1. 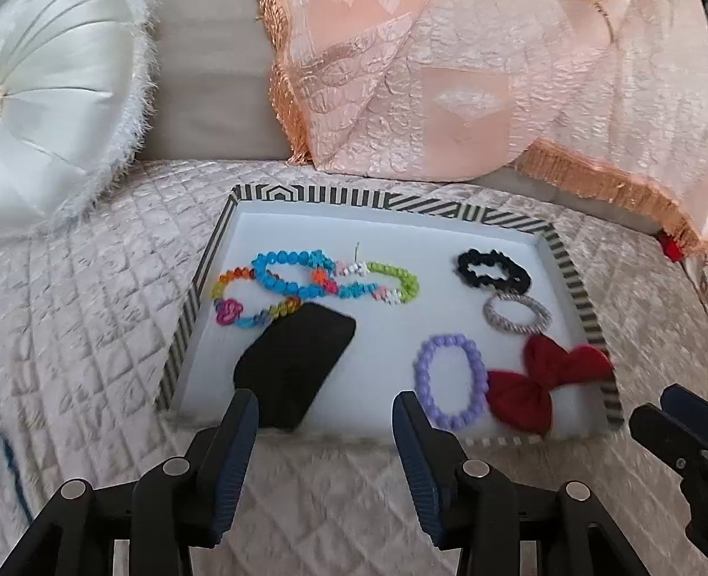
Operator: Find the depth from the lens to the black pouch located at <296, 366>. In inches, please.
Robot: 8.2 in.
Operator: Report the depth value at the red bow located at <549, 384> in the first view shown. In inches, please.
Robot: 9.2 in.
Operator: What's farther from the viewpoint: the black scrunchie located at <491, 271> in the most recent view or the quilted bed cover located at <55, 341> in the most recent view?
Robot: The black scrunchie.
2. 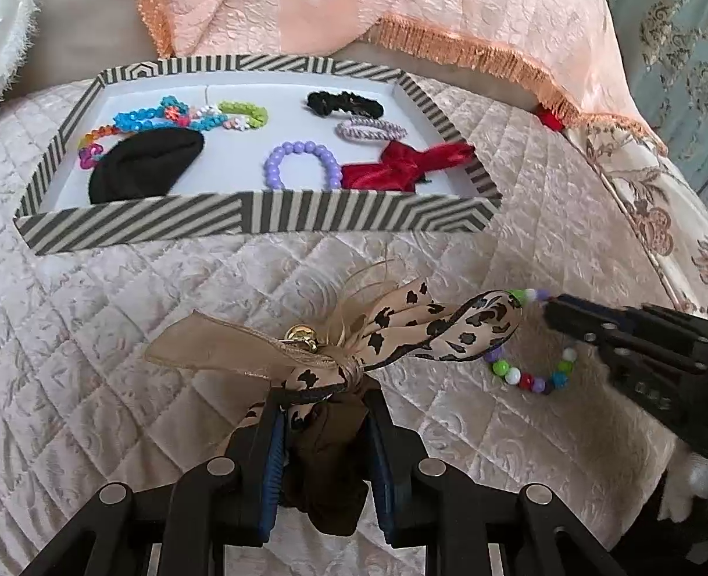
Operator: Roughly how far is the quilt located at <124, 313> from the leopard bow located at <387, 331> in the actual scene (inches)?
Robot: 5.5 in.
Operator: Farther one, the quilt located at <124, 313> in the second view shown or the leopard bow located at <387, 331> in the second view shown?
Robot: The quilt.
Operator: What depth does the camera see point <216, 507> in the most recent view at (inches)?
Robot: 2.5 in.
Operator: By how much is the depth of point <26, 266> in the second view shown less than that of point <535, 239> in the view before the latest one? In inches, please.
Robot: 7.8 in.
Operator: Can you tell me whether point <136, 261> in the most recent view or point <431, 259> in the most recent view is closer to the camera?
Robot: Point <136, 261> in the most recent view.
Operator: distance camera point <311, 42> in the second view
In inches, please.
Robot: 15.1 in.
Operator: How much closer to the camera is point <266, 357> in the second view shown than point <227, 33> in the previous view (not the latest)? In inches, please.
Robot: 9.3 in.
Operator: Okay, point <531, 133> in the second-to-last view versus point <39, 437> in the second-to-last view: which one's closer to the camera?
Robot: Point <39, 437> in the second-to-last view.
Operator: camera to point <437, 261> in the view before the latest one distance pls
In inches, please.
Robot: 12.9 in.
